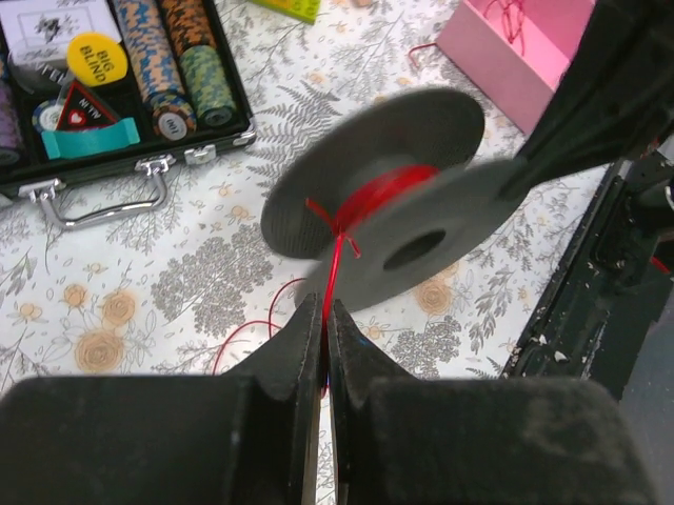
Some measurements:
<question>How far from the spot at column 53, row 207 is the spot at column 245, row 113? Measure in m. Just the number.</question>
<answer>0.193</answer>
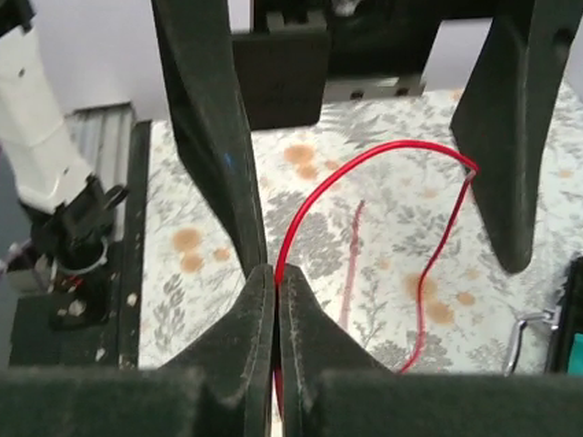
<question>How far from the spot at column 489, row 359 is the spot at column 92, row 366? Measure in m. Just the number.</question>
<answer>0.439</answer>
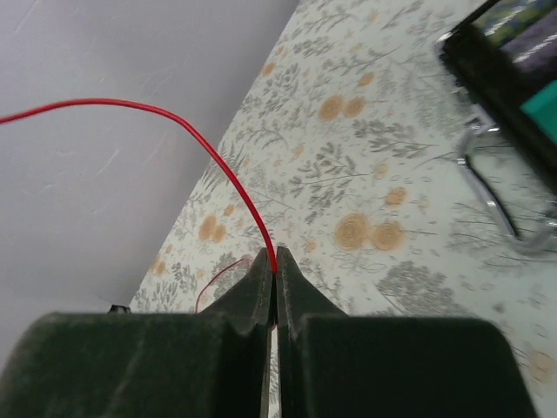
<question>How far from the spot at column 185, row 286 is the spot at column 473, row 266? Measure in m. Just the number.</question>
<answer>0.409</answer>
